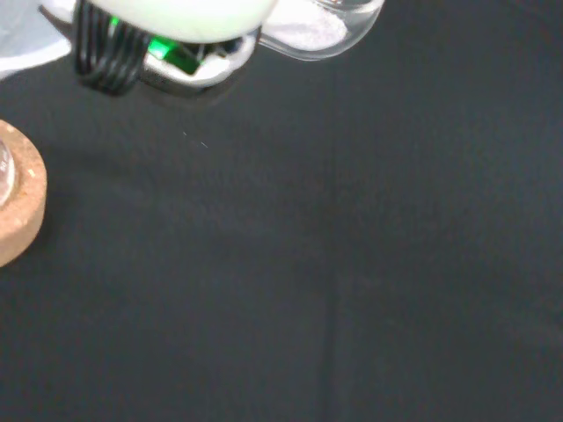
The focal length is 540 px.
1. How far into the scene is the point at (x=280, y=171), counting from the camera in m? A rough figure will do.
Around 0.38 meters.
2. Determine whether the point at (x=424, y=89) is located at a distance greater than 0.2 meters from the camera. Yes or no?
Yes.
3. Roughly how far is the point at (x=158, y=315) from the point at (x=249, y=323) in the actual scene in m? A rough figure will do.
Around 0.05 meters.
